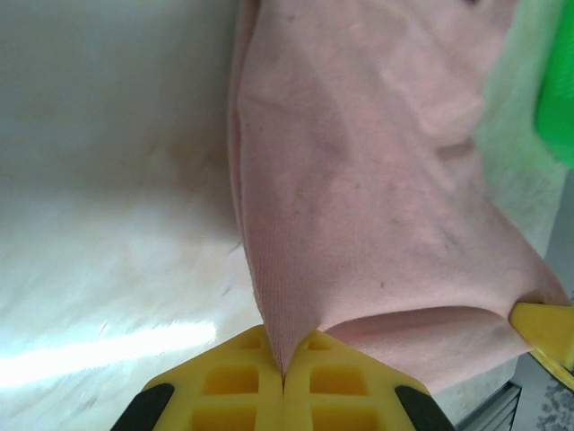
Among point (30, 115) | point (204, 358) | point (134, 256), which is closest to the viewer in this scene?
point (204, 358)

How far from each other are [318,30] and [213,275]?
0.120 meters

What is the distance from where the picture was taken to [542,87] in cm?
39.2

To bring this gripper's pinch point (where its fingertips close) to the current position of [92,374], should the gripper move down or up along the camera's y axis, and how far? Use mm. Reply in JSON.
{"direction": "down", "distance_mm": 25}

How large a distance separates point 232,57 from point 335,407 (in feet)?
0.431

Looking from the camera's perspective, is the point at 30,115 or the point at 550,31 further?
the point at 550,31

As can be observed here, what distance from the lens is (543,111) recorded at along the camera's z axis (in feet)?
1.267

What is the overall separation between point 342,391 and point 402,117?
0.177 meters

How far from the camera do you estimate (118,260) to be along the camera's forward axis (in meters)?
0.131

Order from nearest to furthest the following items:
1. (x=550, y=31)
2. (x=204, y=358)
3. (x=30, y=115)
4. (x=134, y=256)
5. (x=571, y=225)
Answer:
(x=204, y=358) < (x=30, y=115) < (x=134, y=256) < (x=550, y=31) < (x=571, y=225)

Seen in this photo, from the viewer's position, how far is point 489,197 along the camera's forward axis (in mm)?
358

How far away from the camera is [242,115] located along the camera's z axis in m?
0.131

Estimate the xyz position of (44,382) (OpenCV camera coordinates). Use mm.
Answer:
(-83, 57, 122)

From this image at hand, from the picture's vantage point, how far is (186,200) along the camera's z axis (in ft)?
0.472

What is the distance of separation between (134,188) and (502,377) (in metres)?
0.628

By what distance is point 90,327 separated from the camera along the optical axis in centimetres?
12.9

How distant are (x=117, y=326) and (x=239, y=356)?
3.23 inches

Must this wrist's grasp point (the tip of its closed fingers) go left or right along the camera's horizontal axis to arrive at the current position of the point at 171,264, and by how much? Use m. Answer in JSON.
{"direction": "left", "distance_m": 0.046}

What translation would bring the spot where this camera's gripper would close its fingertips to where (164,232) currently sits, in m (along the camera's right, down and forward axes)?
(-0.047, -0.029, 0.046)

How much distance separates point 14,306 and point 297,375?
0.100 metres

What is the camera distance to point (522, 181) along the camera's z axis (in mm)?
416

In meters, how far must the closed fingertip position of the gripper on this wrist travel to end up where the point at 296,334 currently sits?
0.013

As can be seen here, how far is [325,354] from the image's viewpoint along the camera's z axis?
0.251 feet

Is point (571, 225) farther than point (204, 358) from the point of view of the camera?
Yes

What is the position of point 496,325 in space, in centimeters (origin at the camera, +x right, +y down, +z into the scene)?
(14.2, 7.1, 23.1)

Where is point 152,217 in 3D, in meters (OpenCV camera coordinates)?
(-0.049, 0.000, 0.136)

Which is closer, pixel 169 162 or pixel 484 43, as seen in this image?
pixel 169 162
